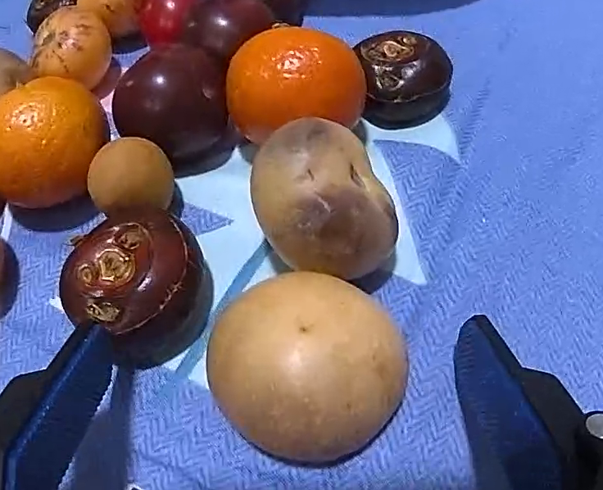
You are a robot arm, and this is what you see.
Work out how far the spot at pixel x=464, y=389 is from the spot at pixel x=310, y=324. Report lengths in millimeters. 43
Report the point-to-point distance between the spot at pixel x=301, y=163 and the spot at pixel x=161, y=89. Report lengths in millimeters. 57
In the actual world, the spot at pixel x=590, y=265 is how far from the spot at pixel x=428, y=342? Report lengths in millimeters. 62
